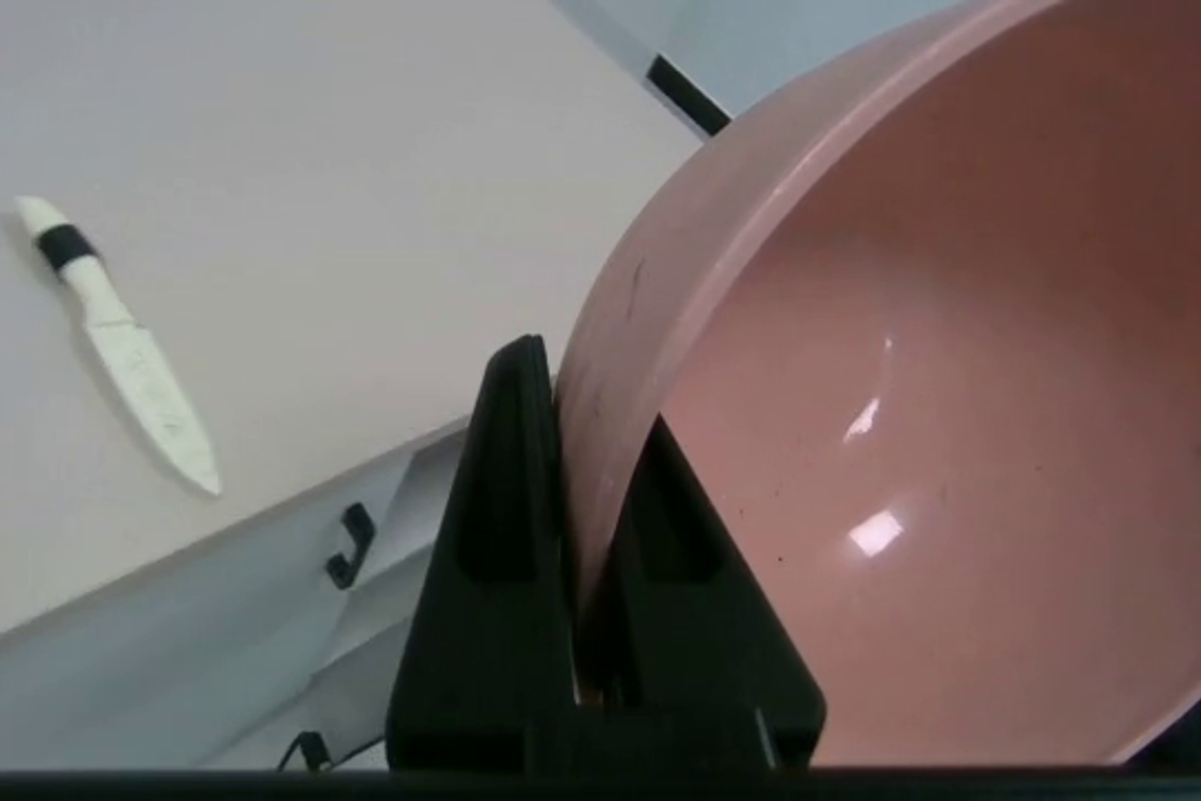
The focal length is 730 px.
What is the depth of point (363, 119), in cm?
56.5
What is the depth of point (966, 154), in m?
0.12
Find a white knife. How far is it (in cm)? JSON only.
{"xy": [123, 345], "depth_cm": 36.9}
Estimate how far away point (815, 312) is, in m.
0.15
